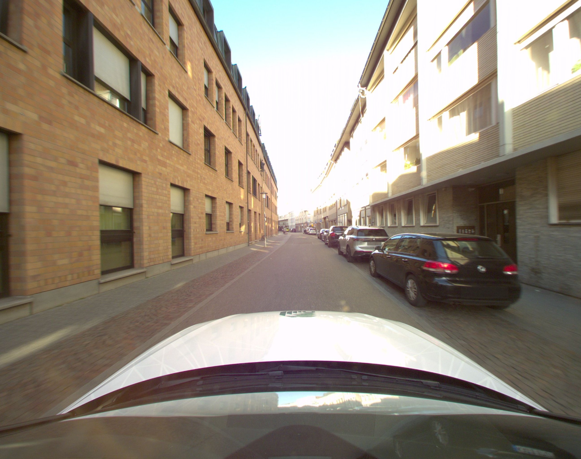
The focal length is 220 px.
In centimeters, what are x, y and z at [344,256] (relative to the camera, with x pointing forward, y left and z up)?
(1139, -262, -144)

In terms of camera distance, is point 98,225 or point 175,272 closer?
point 98,225

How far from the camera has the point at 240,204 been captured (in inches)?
712

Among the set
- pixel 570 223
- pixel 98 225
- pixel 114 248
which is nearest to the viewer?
pixel 570 223

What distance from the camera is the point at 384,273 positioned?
6.14m

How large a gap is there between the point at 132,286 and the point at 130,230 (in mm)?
2018

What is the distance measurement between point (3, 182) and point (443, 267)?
8431 mm

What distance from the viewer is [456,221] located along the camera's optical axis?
8.32 m

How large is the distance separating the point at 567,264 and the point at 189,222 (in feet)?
40.3

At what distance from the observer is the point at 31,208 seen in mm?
4341

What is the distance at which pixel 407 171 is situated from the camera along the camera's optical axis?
10951 mm

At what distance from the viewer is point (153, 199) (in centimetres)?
780

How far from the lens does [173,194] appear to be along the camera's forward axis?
9.45m

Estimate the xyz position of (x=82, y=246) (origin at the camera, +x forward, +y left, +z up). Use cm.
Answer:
(531, 518, -44)

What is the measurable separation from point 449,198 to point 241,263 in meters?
9.14

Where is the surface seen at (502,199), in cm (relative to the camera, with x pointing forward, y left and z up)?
(710, -680, 94)

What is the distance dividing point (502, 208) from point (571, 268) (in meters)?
3.11

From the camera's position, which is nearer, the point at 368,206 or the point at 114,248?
the point at 114,248

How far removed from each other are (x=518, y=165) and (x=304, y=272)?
6601 millimetres

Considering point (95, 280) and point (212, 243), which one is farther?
point (212, 243)

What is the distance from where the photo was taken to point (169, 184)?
871cm

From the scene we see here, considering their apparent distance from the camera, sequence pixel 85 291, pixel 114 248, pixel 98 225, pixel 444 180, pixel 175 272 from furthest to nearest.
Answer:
pixel 175 272 > pixel 444 180 > pixel 114 248 > pixel 98 225 > pixel 85 291

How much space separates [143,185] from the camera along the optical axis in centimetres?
737
